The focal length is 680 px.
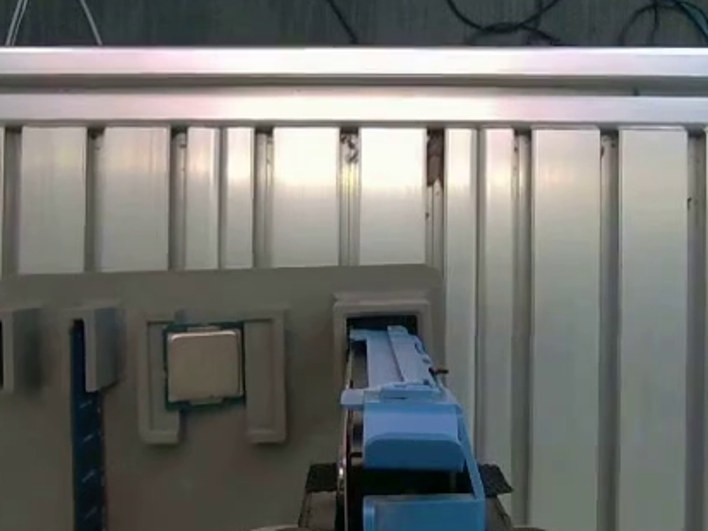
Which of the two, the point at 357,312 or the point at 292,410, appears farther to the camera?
the point at 292,410

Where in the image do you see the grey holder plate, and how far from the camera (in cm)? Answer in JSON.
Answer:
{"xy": [239, 501], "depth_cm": 31.0}

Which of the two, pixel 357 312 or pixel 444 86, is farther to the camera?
pixel 444 86

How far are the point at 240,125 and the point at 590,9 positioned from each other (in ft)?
3.31

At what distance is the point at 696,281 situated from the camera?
0.32 m

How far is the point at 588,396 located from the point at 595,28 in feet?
3.25

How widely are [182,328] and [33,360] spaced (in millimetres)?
69

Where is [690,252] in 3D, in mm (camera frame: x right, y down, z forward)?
(157, -6, 316)

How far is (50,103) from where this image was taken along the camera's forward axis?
318 millimetres

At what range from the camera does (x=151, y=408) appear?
0.30 metres

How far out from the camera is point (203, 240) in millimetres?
318

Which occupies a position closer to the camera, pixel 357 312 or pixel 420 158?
pixel 357 312

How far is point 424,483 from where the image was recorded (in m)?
0.13

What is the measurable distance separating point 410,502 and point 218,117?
0.24m

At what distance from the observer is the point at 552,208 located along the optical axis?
12.34 inches

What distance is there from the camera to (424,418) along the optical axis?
132mm

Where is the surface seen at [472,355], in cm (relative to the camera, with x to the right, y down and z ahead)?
(5.4, 4.1, 31.6)

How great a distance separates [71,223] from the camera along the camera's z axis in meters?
0.32
